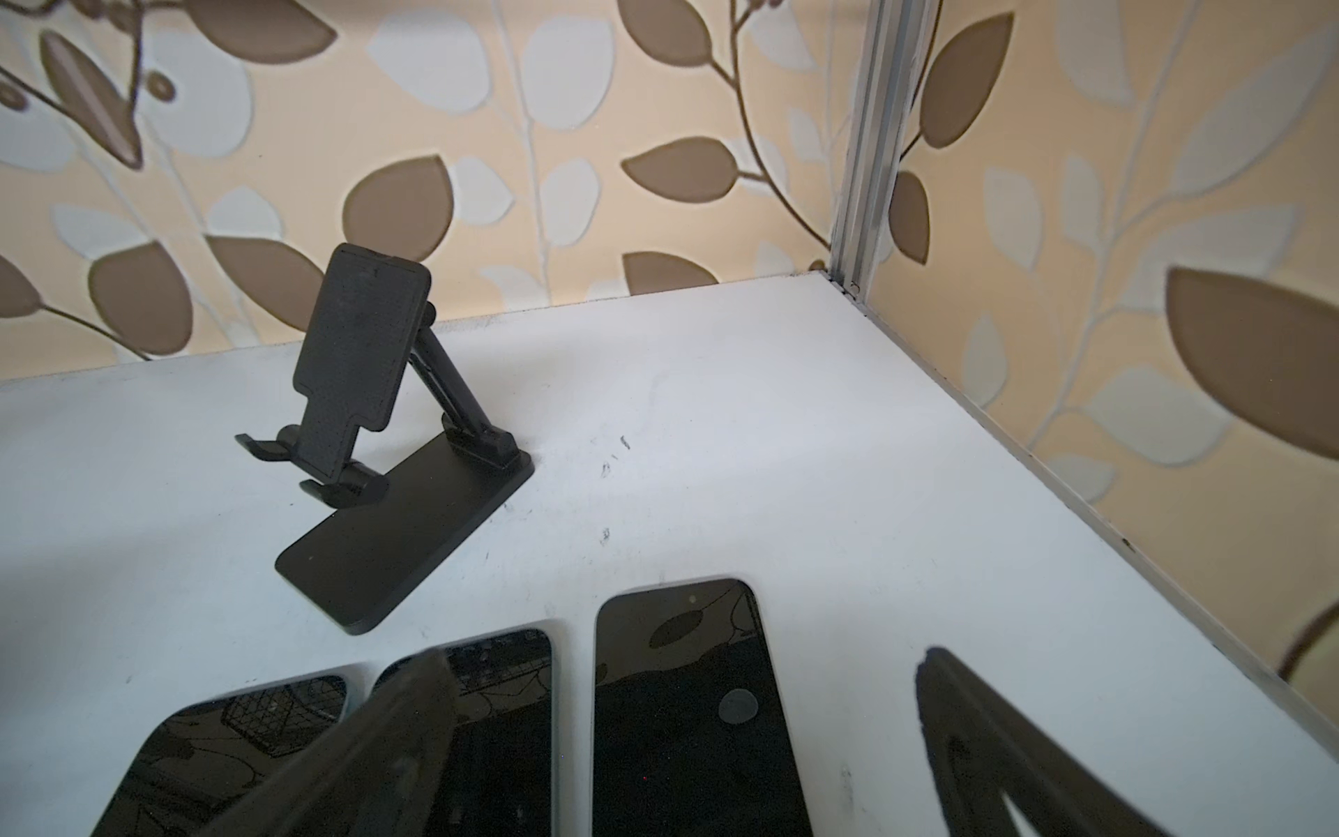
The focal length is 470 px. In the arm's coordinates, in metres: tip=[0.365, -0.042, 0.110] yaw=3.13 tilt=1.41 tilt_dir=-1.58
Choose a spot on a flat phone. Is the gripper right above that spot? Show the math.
Flat phone: pixel (681, 724)
Spot straight below the gripper: (689, 828)
Error right in the image ≈ -0.002 m
Error up in the image ≈ 0.028 m
Image right, in the arm's axes = (cos(yaw), sin(yaw)) = (cos(3.13), sin(3.13)) = (-1.000, 0.012)
Image up, in the arm's axes = (-sin(yaw), cos(yaw)) = (-0.012, -1.000)
Move = error right × image right + error up × image up = -0.002 × (-1.000, 0.012) + 0.028 × (-0.012, -1.000) = (0.002, -0.028) m
Target = tip + move = (0.365, -0.042) + (0.002, -0.028) = (0.367, -0.070) m
Distance to move = √(0.002² + (-0.028)²) = 0.028 m
Lined up (within 0.02 m)? 0.028 ≥ 0.02, so no
